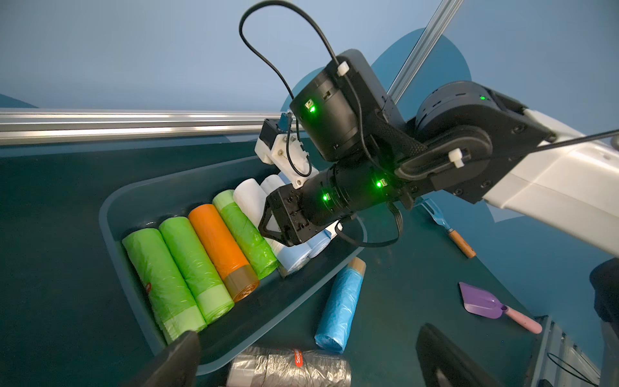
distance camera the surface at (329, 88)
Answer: 6.2 inches
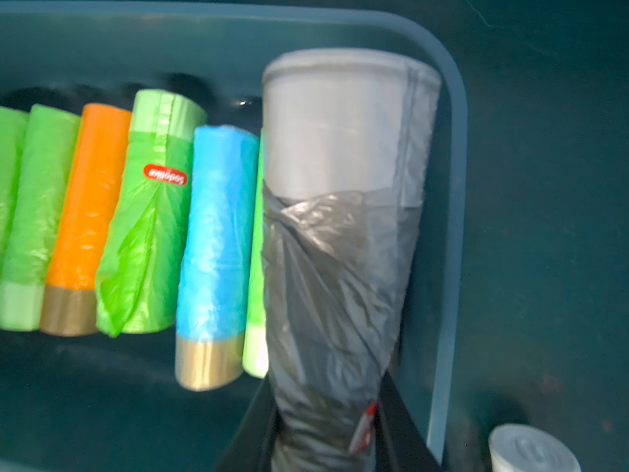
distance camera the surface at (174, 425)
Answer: 6.7 inches
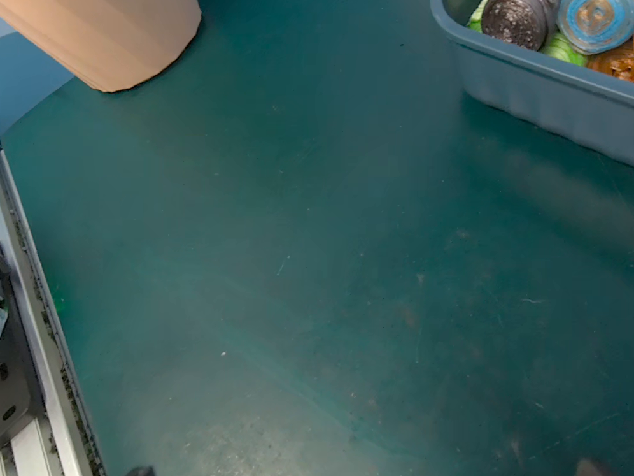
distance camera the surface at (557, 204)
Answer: 10.2 inches
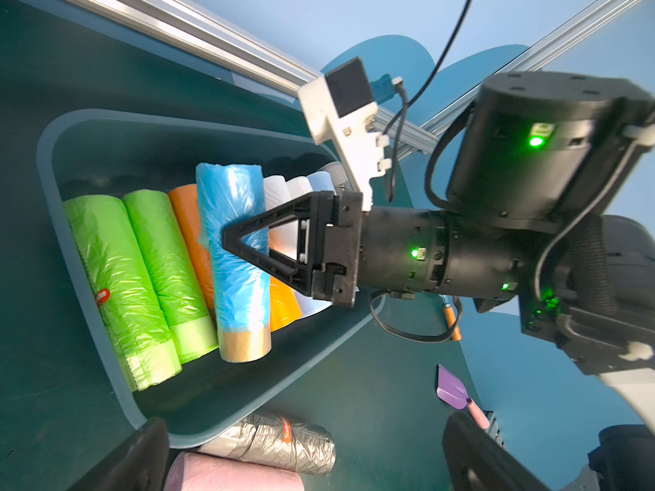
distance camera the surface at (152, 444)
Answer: 2.9 inches
